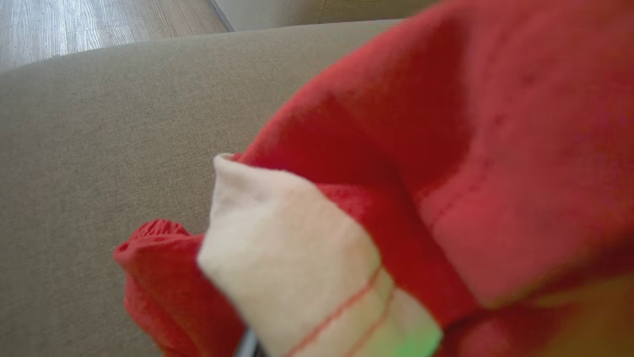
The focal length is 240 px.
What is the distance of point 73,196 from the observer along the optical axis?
147 millimetres

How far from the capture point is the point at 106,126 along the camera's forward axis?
0.178 meters

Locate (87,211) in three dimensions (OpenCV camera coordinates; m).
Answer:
(-0.136, 0.019, 0.143)

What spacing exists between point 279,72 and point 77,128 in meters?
0.168

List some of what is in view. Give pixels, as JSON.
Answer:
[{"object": "garment", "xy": [396, 124]}]

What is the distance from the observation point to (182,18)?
898 millimetres

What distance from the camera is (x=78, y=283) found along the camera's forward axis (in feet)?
0.404

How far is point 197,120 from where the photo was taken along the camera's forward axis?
19.0 centimetres

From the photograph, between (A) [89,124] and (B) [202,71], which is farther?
(B) [202,71]

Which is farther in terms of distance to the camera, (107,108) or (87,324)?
(107,108)

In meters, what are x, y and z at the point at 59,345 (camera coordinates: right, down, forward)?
(-0.122, 0.079, 0.109)

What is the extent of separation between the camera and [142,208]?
147 millimetres

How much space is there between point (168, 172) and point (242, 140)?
2.15 inches

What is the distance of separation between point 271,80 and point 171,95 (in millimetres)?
87

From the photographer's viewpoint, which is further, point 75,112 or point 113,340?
point 75,112

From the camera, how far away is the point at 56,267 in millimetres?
126

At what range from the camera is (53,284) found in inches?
4.80

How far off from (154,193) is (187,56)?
155 mm
